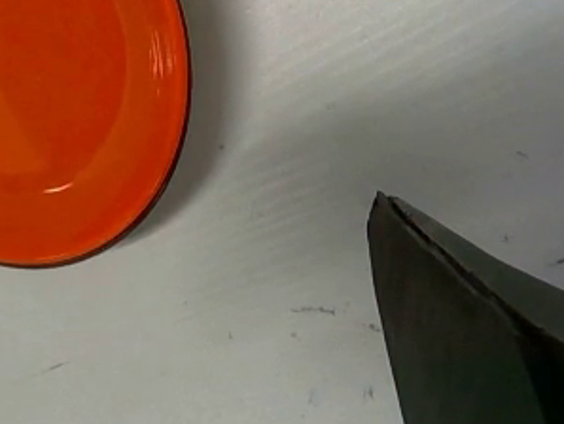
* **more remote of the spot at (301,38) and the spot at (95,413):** The spot at (95,413).
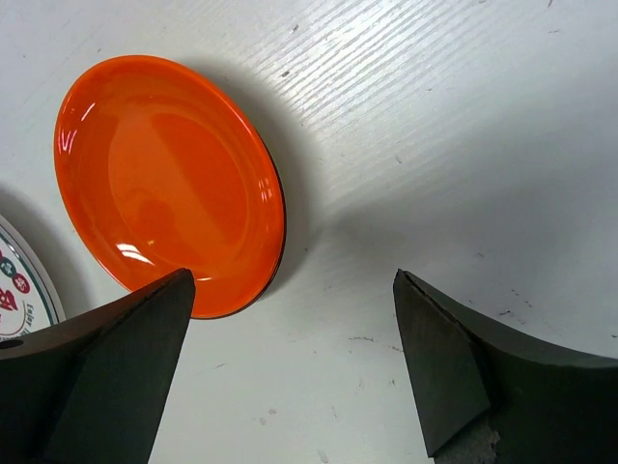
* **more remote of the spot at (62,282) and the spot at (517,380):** The spot at (62,282).
